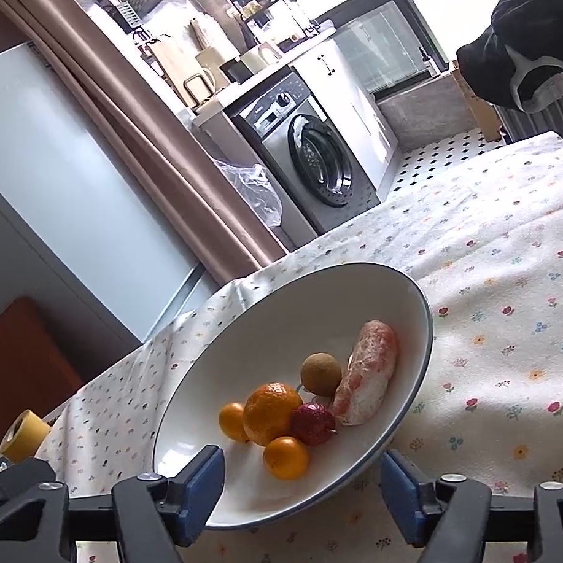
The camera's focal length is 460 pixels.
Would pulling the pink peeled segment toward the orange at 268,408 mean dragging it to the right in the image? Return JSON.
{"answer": "no"}
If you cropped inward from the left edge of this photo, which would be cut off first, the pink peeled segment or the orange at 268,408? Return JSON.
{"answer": "the orange"}
